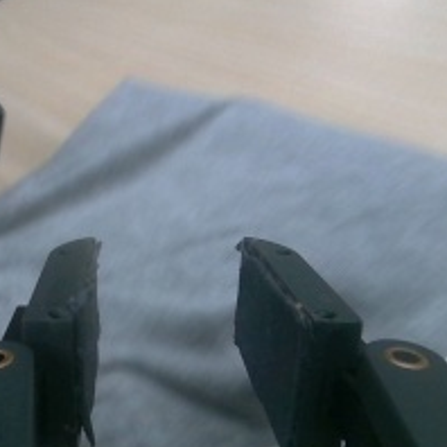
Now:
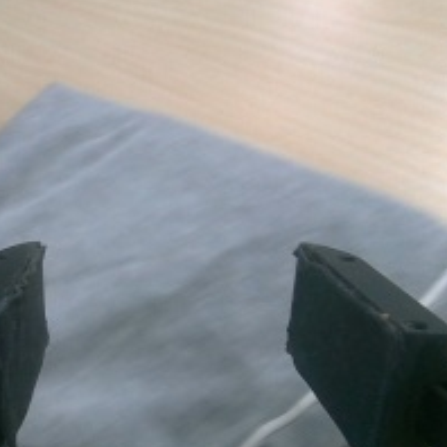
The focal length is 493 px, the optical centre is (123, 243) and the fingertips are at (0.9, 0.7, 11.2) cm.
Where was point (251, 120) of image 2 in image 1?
[334, 103]
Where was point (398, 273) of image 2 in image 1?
out of view
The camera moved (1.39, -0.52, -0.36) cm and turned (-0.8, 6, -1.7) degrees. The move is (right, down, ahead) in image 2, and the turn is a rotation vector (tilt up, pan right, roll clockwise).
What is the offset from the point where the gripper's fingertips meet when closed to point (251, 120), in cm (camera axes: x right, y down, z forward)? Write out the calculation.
Match in image 1: (334, 103)
Lens distortion: small
With the camera's turn undone = (334, 103) rotated by (0.8, -6, 1.7) degrees = (280, 106)
Parallax in x = 280 - 251 = 29 px
Pixels from centre = 280 - 123 = 157 px
Depth = (focal length * move right - pixels from centre * move ahead) / parallax = (493 * 1.39 - 157 * (-0.36)) / 29 = (685.27 - (-56.52)) / 29 = 741.79 / 29 = 25.6 cm
Right of the camera = (x - centre x) * depth / focal length = (251 - 123) * 25.6 / 493 = 6.6 cm
Down from the camera = (y - centre y) * depth / focal length = (120 - 243) * 25.6 / 493 = -6.4 cm
From the fingertips = (right, down, depth) - fingertips = (6.6, -6.4, 25.6) - (0.9, 0.7, 11.2) = (5.7, -7.1, 14.4) cm
Is that point where the fingertips would close? no
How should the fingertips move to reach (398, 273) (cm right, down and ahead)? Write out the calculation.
Match in image 1: out of view, so can't triangulate
Depth ~ 18.0 cm
Right of the camera = (x - centre x) * depth / focal length = (398 - 123) * 18.0 / 493 = 10.0 cm
Down from the camera = (y - centre y) * depth / focal length = (273 - 243) * 18.0 / 493 = 1.1 cm
From the fingertips = (right, down, depth) - fingertips = (10.0, 1.1, 18.0) - (0.9, 0.7, 11.2) = (9.1, 0.4, 6.8) cm
Is that point where the fingertips would close? no
